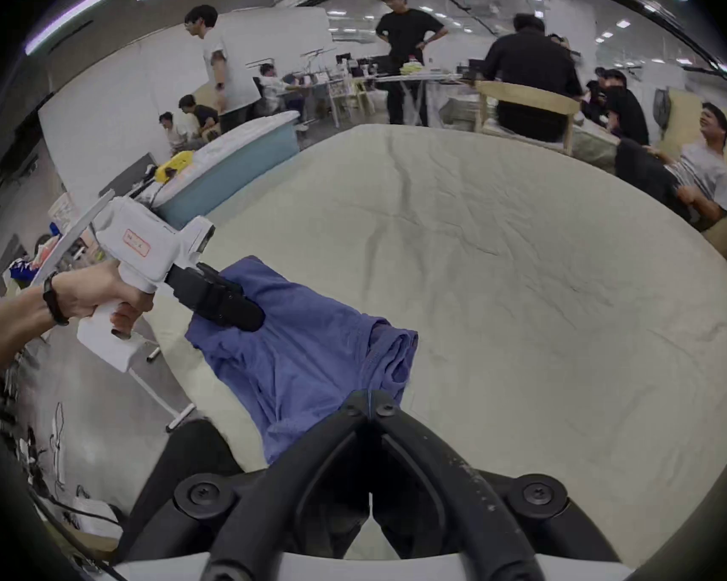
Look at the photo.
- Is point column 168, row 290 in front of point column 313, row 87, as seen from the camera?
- Yes.
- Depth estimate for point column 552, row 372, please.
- 8.4 inches.
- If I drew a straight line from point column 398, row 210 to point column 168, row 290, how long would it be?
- 15.9 inches.
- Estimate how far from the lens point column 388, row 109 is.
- 72.5 inches.
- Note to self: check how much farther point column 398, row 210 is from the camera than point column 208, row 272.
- 7.7 inches.
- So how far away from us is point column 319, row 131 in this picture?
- 121.8 inches.
